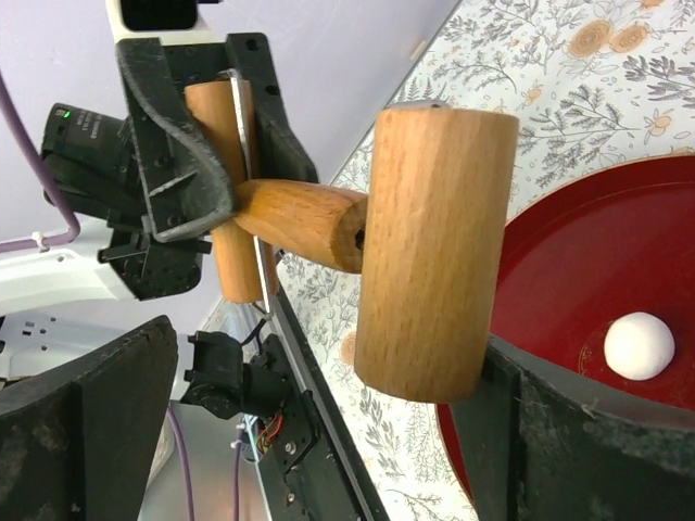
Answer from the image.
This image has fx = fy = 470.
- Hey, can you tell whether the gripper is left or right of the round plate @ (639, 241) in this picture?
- left
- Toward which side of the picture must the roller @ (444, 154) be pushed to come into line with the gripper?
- left
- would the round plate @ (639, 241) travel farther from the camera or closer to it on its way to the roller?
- closer
